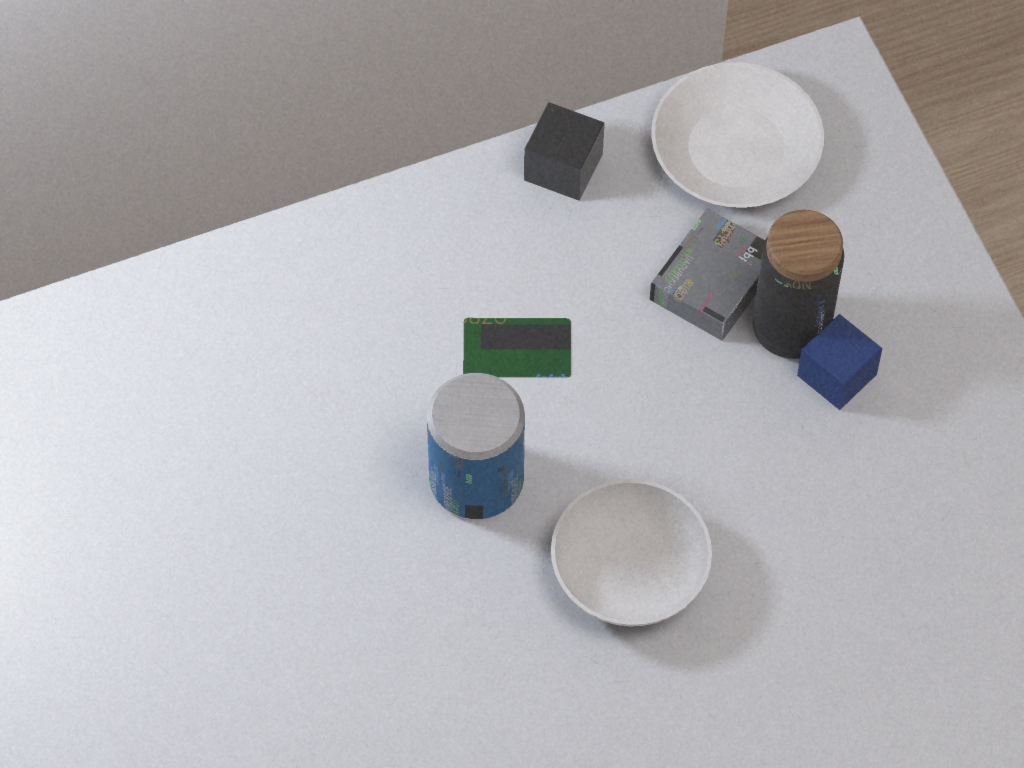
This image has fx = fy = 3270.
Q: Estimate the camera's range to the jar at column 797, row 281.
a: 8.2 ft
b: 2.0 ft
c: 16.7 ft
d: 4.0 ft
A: a: 8.2 ft
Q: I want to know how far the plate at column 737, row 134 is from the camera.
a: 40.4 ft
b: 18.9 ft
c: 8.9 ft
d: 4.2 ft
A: c: 8.9 ft
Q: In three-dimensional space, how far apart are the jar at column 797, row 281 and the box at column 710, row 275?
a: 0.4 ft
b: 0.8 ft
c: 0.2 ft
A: a: 0.4 ft
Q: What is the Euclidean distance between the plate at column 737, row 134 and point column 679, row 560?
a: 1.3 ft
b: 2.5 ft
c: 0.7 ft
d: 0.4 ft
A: a: 1.3 ft
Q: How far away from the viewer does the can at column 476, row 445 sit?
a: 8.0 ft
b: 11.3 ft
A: a: 8.0 ft
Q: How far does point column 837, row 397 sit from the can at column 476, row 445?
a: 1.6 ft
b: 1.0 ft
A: b: 1.0 ft
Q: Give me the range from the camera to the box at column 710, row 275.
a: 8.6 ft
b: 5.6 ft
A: a: 8.6 ft
